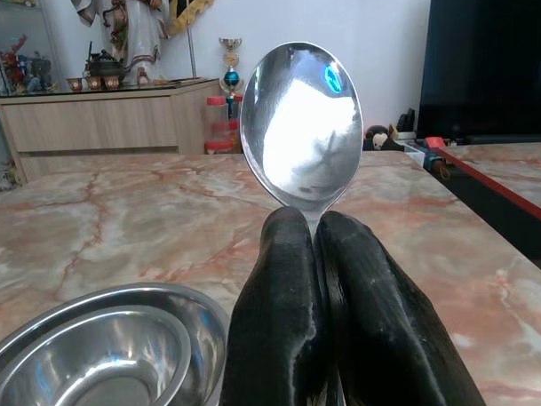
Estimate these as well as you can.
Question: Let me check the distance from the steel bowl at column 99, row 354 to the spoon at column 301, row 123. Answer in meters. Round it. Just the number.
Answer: 0.23

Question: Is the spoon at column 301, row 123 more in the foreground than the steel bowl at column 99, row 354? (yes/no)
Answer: yes

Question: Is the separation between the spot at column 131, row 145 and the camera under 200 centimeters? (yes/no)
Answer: yes

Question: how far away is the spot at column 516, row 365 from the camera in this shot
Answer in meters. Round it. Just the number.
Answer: 0.26

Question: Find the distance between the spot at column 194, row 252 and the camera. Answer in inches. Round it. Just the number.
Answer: 17

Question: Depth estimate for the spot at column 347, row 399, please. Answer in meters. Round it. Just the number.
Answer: 0.07

